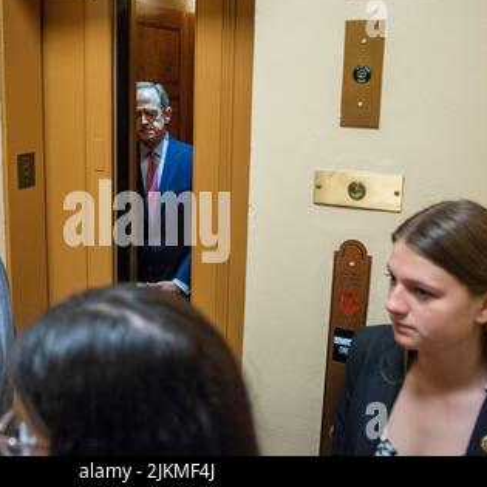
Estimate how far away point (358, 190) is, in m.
1.672
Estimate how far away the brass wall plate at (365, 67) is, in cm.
161.6
